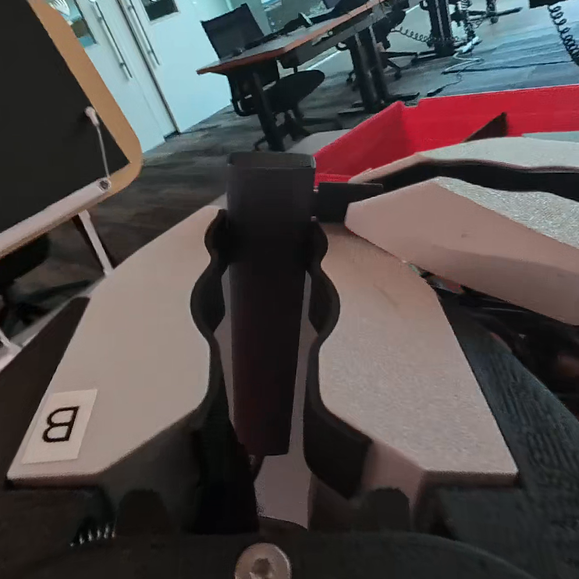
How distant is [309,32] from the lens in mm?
2441

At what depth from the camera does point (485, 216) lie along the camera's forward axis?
10.0cm

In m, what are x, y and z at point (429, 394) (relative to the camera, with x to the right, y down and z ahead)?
(0.023, 0.016, 0.080)

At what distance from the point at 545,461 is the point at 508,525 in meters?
0.014

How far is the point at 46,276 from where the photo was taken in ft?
9.441

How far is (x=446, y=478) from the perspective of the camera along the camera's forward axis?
68 mm

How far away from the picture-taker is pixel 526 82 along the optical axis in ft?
9.447

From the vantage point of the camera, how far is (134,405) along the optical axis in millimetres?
77

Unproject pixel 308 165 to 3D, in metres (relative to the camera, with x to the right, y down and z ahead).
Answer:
(0.005, -0.033, 0.119)

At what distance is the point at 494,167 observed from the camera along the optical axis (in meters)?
0.115

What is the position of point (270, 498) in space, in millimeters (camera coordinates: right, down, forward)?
(-3, 26, 62)

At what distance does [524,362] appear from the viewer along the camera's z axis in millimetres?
119

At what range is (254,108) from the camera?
300.4 cm
